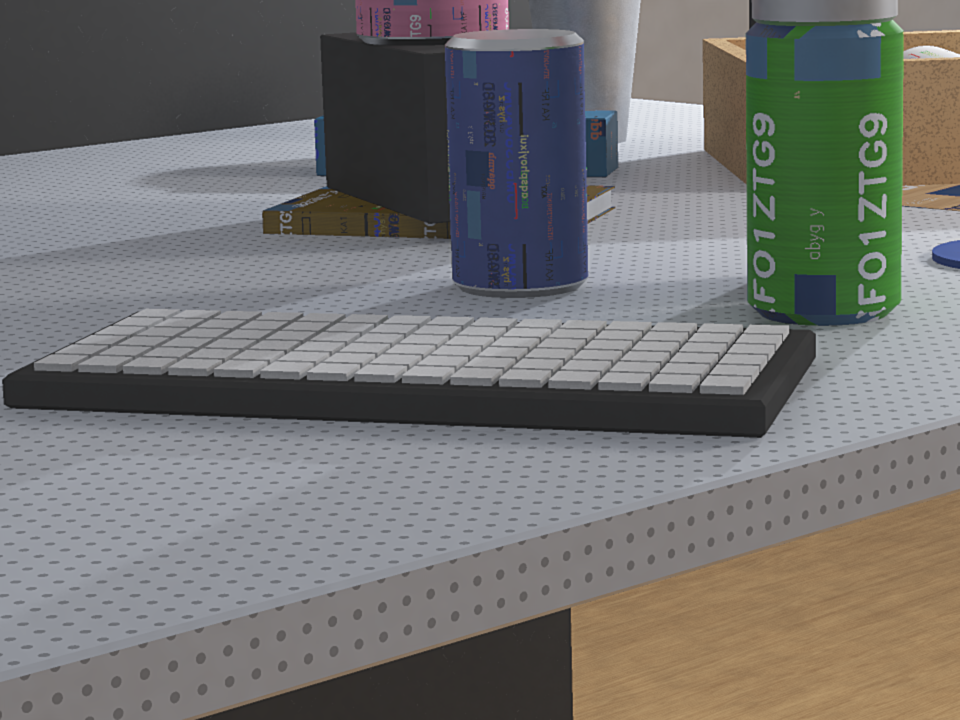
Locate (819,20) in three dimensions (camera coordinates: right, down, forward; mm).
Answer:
(145, -145, 1035)

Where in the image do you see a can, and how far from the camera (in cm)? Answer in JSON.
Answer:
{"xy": [517, 162], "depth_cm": 113.2}

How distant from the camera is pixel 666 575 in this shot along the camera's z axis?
809 mm

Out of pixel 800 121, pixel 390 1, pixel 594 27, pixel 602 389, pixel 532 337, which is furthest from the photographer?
pixel 594 27

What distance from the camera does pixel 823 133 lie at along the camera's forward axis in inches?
41.04

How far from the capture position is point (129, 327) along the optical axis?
102.1 cm

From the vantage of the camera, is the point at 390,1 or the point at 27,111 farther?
the point at 27,111

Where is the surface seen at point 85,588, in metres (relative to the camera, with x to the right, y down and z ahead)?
(-0.117, 0.068, 0.722)

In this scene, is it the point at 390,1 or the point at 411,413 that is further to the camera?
the point at 390,1

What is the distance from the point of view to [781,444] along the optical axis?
34.06 inches

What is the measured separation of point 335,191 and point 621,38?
0.339 metres

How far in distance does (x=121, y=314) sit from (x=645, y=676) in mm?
2025

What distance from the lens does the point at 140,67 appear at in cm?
179.5

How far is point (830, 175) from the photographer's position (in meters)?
1.046

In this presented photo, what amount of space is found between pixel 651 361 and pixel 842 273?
0.162 meters

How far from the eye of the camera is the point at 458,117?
114.2 centimetres

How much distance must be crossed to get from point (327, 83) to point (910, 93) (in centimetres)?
34.9

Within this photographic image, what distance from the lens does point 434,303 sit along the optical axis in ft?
3.750
